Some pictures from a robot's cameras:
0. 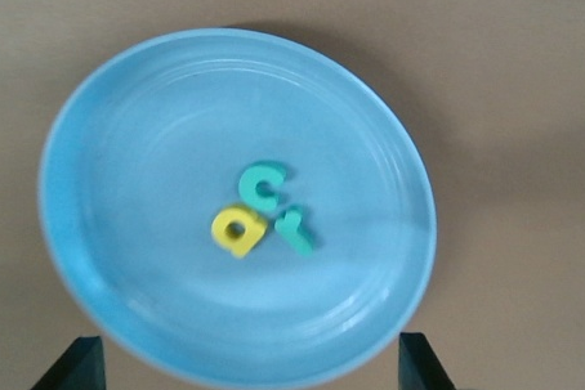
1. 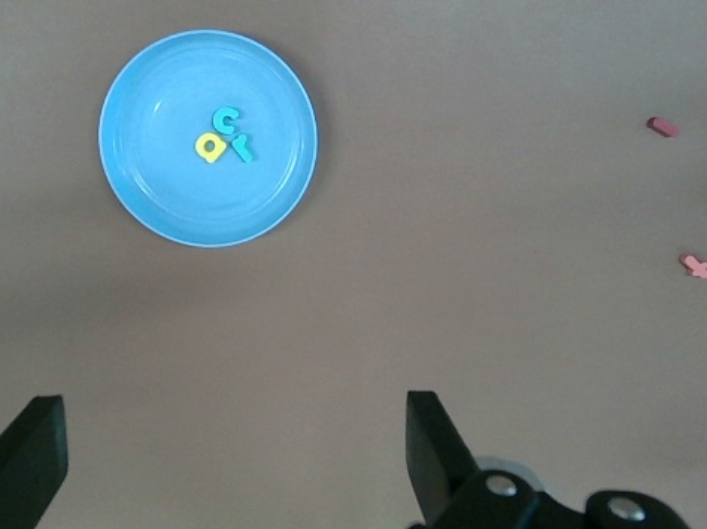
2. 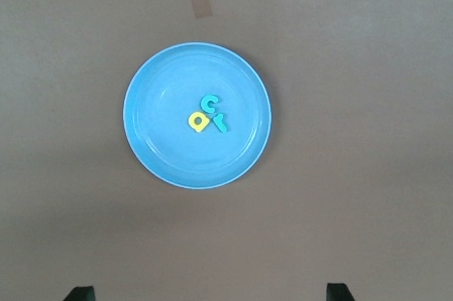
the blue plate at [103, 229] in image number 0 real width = 19.4 centimeters
